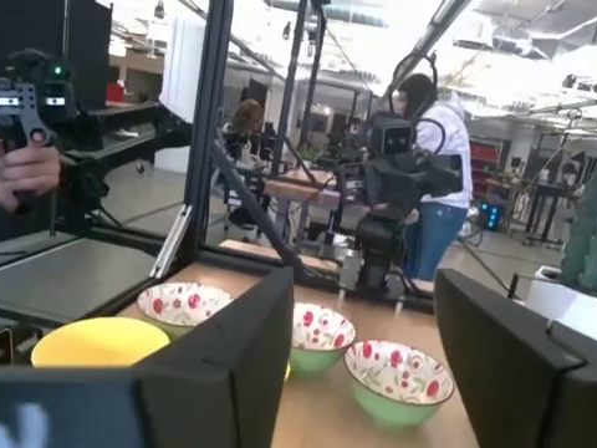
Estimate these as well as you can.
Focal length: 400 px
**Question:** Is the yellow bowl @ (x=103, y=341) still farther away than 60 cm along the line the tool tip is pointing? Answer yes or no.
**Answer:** No

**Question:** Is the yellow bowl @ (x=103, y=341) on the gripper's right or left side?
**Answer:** Left

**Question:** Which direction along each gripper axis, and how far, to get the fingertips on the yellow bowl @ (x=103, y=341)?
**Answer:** Left by 25.1 cm; down by 22.3 cm; forward by 26.7 cm

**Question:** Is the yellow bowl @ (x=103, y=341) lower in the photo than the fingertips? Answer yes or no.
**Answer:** Yes

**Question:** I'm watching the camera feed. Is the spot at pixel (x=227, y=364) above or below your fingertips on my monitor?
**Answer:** Below

